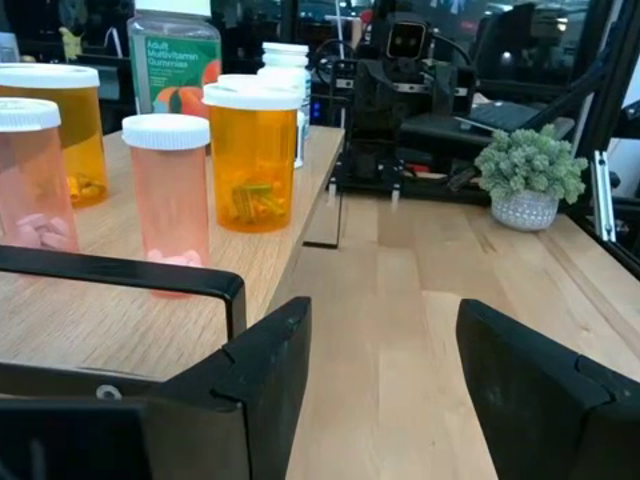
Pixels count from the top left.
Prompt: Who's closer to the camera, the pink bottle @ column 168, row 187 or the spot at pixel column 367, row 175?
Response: The pink bottle @ column 168, row 187

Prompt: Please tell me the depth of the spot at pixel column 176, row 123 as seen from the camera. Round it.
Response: 15 cm

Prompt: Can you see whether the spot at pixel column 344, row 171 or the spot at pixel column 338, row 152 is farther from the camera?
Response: The spot at pixel column 344, row 171

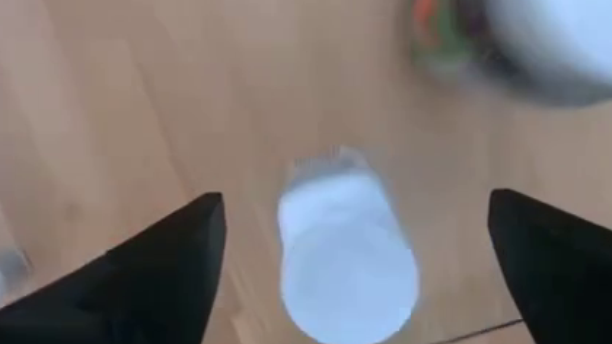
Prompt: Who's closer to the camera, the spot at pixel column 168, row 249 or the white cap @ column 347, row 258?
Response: The spot at pixel column 168, row 249

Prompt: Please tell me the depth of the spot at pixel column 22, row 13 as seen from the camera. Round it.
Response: 35 cm

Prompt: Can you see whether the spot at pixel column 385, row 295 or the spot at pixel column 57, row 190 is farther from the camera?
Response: The spot at pixel column 57, row 190

